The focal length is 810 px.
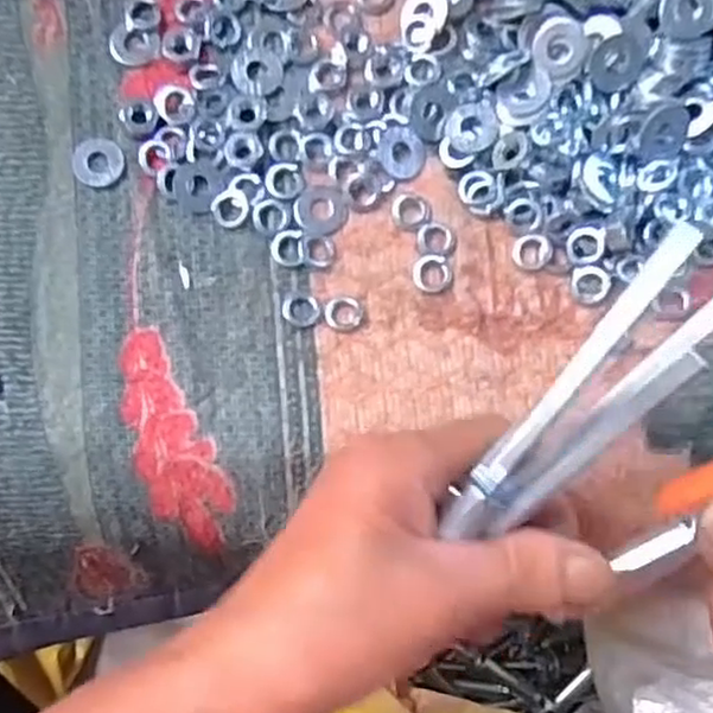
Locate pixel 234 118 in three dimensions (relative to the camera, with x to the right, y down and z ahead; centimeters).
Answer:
(-4.7, -8.6, 31.3)

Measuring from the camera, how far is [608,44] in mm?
323

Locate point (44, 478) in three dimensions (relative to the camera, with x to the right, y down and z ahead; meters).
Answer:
(-0.111, 0.043, 0.275)

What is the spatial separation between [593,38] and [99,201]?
186 millimetres

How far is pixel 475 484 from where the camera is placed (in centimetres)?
23.9

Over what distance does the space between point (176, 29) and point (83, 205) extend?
0.075 meters

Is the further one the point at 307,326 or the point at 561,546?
the point at 307,326

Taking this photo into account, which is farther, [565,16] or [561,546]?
[565,16]

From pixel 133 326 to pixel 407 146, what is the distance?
120 millimetres

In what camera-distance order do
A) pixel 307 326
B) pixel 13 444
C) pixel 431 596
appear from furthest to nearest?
pixel 307 326 > pixel 13 444 > pixel 431 596

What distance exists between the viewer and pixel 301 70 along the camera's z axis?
321mm

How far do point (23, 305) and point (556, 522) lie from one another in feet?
0.654

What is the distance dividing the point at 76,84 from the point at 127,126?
0.081 ft

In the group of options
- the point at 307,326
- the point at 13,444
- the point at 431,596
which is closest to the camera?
the point at 431,596

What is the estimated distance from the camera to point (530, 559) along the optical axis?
0.235 metres

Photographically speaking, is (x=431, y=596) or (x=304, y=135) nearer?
(x=431, y=596)

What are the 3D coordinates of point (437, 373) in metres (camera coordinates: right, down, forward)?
(0.027, 0.008, 0.298)

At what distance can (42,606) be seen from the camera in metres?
0.311

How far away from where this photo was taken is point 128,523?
0.937 feet

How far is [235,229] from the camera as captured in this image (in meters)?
0.306

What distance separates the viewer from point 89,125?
0.306 m

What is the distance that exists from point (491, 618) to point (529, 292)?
130 mm

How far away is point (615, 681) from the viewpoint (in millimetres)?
426
